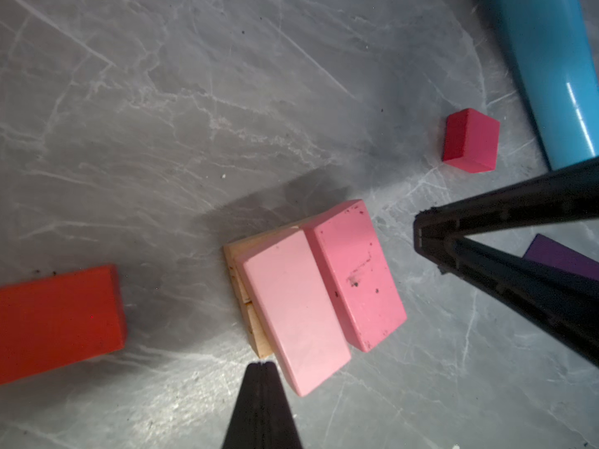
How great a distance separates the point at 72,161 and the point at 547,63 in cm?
29.0

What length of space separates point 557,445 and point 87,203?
14.81 inches

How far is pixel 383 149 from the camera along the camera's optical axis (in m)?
0.177

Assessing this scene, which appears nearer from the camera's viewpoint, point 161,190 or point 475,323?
point 161,190

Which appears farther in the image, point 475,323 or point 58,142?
point 475,323

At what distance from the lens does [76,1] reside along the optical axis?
102mm

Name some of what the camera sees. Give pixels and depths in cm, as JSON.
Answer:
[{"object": "red brick", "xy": [8, 333], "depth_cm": 8.2}, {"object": "pink bricks", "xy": [303, 308], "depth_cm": 11.8}]

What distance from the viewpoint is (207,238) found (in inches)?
5.01

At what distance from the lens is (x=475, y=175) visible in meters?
0.215

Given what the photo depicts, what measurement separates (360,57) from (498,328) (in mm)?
203

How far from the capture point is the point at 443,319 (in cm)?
20.0

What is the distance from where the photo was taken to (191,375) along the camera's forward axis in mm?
124

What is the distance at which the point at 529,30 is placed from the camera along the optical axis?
8.13 inches

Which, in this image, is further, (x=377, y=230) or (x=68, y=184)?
(x=377, y=230)

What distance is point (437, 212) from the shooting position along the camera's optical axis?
0.396ft

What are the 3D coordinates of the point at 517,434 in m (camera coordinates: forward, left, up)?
(0.235, -0.161, -0.147)

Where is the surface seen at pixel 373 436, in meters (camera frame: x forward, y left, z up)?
(0.173, -0.042, -0.117)

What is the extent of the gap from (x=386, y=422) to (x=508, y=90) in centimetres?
23.7
